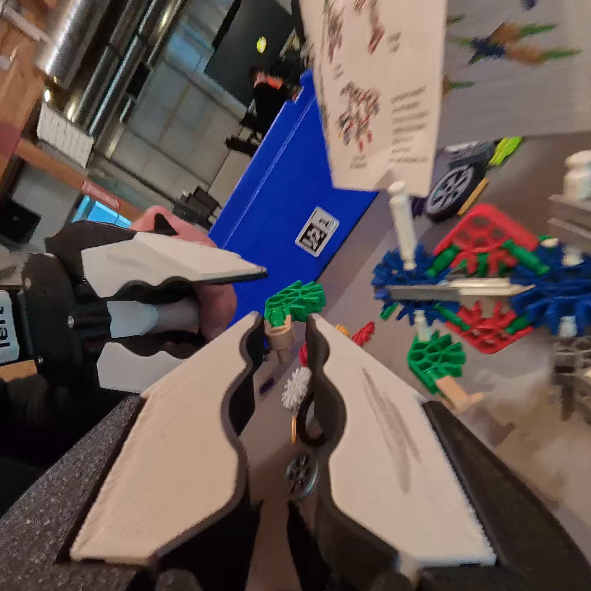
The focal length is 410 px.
**How far into the scene is the grey wheel at (301, 470), counting from the camera (inches)?**
10.8

**If you stretched a string from the surface at (471, 275) straight to the tan clip at (279, 337), how long would it be (inches)?**
3.1

**How far is the green fan-shaped connector at (293, 301) from where the picture was taken (inches)?**
6.4

